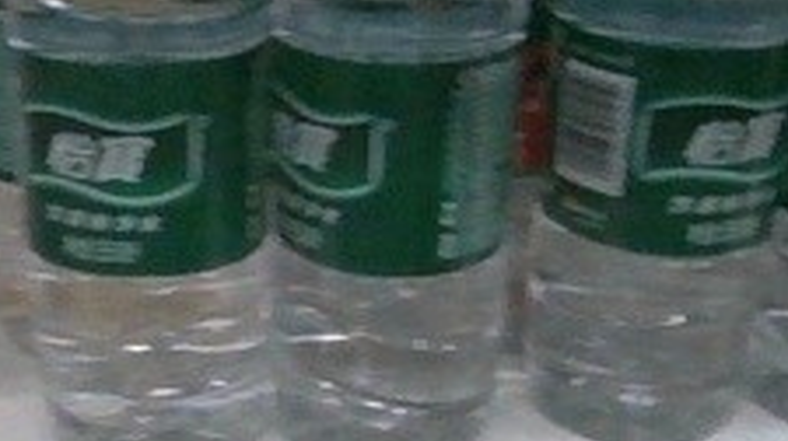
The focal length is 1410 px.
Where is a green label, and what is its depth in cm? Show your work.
Location: (394, 152)
Endpoints: (273, 157), (508, 167)
Apparent size = √((508 - 273)² + (167 - 157)²) = 235 px
Actual size ≈ 5.8 cm
Depth = focal length × actual size / apparent size = 1410 × 5.8 / 235 = 34.8 cm
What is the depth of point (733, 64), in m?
0.334
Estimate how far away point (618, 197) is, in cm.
35.5
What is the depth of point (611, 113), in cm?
34.7
